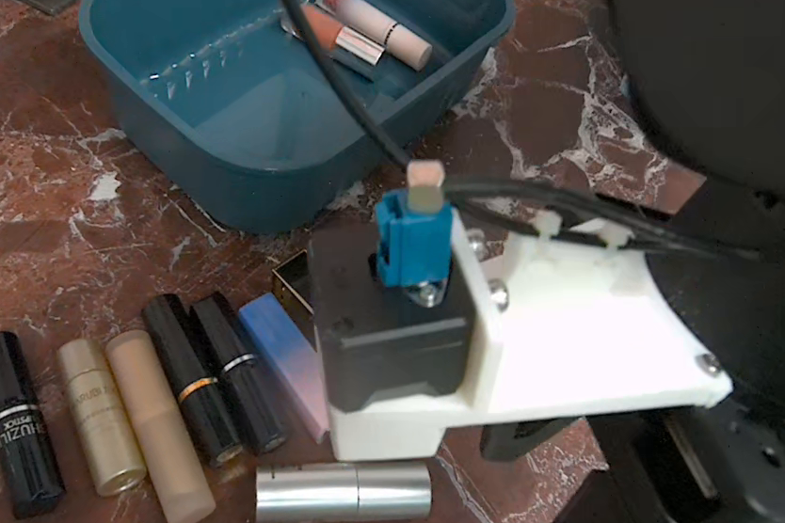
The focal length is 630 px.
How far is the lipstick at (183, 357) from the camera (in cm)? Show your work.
Actual size ~ 8.2 cm
Opposite edges: (157, 295), (227, 461)
Size in the image = sqrt((227 - 157)**2 + (461 - 295)**2) = 180 px
Distance = focal length * actual size / size in the image = 630 * 8.2 / 180 = 28.7 cm
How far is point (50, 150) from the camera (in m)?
0.357
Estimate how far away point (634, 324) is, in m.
0.146
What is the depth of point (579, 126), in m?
0.450
